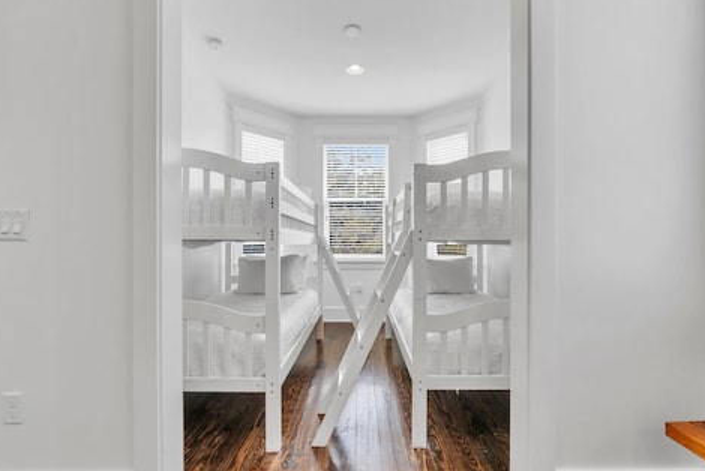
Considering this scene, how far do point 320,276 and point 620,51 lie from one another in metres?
3.30

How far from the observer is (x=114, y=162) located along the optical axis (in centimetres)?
161

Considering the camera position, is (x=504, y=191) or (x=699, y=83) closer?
(x=699, y=83)

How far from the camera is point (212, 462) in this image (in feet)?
6.41

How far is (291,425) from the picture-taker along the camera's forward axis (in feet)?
7.70

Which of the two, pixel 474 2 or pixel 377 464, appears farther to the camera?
pixel 474 2

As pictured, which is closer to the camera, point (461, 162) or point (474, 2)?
point (461, 162)

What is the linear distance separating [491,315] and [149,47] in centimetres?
175

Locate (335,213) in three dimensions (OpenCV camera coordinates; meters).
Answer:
(-0.19, -0.26, 5.36)

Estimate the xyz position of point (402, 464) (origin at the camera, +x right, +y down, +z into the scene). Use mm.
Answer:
(218, 980, 1902)

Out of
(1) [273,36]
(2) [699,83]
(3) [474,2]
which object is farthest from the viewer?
(1) [273,36]

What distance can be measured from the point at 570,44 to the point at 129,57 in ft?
5.05

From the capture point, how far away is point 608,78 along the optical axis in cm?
154

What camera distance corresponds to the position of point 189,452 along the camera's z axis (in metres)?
2.06

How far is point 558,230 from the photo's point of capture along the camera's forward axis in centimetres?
154

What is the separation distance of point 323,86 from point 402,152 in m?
1.36

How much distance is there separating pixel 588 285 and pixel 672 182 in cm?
47

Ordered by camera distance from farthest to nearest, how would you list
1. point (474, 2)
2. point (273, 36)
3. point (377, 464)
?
point (273, 36), point (474, 2), point (377, 464)

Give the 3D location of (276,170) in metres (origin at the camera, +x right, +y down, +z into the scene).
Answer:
(-0.35, -0.31, 2.13)

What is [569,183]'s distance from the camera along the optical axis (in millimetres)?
1537

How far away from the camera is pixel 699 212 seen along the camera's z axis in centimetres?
152

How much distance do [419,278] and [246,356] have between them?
0.90 metres

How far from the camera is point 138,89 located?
158 cm
